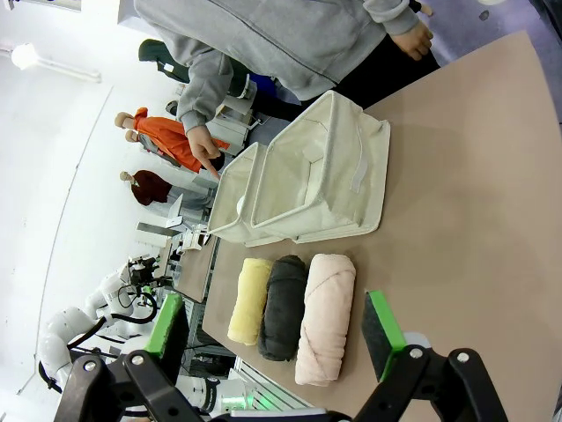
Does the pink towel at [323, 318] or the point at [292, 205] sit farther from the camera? the point at [292, 205]
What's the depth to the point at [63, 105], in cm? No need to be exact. 409 cm
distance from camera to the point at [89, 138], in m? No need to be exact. 4.30 m
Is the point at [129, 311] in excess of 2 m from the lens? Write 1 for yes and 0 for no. 0
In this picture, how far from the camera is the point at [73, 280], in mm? 3762 mm
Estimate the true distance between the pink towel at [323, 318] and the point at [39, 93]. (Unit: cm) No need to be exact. 561 cm
